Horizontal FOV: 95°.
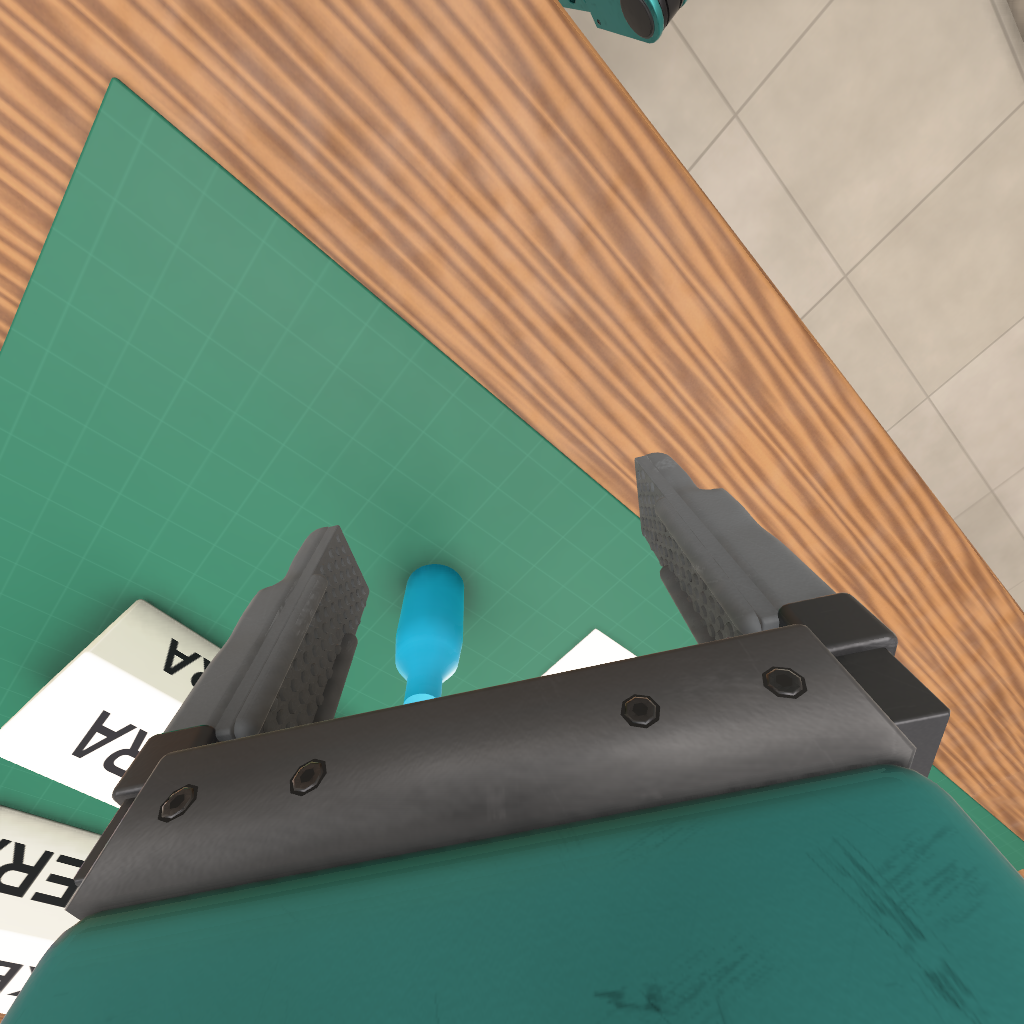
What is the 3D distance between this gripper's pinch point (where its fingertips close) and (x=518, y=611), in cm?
44.5

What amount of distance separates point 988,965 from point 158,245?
537mm

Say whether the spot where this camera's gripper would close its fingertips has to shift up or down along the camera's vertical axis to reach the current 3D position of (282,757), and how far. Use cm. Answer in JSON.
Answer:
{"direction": "down", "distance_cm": 2.8}

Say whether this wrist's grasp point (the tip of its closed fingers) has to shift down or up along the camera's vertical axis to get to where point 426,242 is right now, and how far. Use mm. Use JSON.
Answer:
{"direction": "up", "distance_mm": 235}

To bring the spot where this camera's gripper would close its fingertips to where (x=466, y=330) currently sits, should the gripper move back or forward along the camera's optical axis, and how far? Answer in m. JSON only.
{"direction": "forward", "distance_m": 0.279}

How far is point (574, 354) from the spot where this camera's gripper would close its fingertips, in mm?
342

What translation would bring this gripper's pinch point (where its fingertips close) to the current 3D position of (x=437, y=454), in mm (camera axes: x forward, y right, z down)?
(327, -71, -65)

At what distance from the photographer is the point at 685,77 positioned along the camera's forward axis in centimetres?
92.2

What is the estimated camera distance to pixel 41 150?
0.351 m

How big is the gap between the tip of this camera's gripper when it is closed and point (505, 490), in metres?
0.353

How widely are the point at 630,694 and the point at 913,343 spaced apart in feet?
5.243

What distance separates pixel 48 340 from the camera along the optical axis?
406mm

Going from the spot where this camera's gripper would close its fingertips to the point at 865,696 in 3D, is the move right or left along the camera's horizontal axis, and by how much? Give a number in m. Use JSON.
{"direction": "right", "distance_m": 0.046}

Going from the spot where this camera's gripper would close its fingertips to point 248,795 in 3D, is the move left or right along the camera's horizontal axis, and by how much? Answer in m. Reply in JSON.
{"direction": "left", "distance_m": 0.028}

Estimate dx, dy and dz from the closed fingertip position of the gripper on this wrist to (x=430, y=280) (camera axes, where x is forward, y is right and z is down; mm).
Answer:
(258, -66, -210)

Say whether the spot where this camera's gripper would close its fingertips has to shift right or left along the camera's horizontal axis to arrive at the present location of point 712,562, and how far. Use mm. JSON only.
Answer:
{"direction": "right", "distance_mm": 47}

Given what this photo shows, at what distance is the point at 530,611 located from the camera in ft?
1.915

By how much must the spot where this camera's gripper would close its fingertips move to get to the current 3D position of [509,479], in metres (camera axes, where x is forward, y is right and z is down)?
(0.346, 0.003, -0.040)

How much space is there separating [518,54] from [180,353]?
1.211ft

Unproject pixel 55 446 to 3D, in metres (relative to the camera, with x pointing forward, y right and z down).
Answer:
(0.447, -0.438, -0.063)
